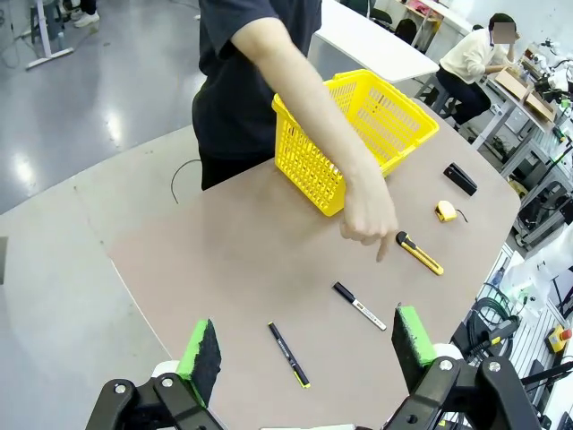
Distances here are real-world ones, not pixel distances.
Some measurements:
The segment joining pixel column 168, row 55 and pixel column 455, row 21 has a length of 308 cm.
Relative to the camera, pixel column 465, row 151 sits at a depth of 104 cm.
Checking pixel column 168, row 55 against pixel column 18, row 314, the farther from the camera turns out to be pixel column 168, row 55.
The camera depth at pixel column 498, row 136 is 294 cm.
The camera depth at pixel column 165, row 139 is 191 cm.
Pixel column 455, row 21 has a depth from the camera of 283 cm.
The distance from the camera to pixel column 116, row 64 comes out to 231 cm.
